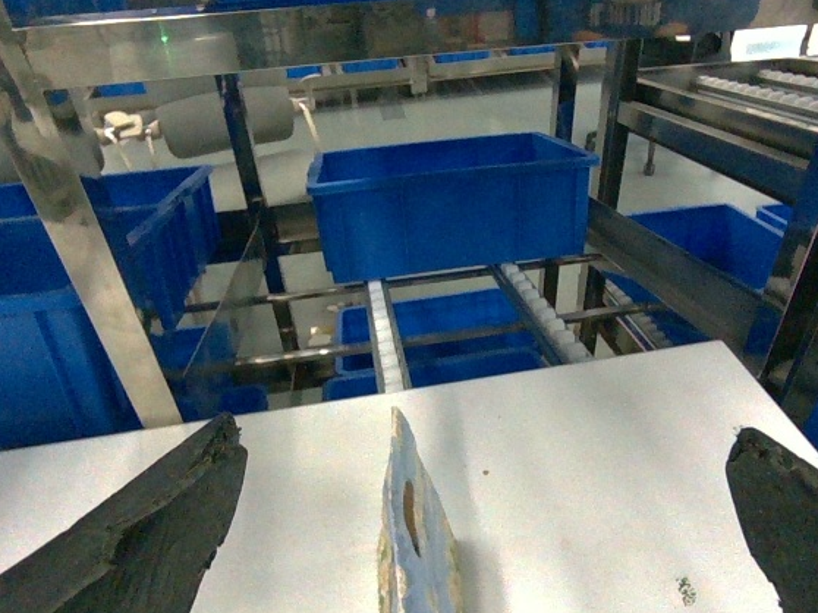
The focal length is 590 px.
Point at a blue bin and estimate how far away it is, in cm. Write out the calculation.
Location: (527, 216)
Opposite edges: (319, 219), (587, 186)
Apparent size = √((587 - 319)² + (219 - 186)²) = 270 px
Real size ≈ 44.0 cm
Depth = focal length · real size / apparent size = 590 · 44.0 / 270 = 96.1 cm
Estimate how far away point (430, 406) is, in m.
0.560
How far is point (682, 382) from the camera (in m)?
0.570
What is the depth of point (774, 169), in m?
0.756
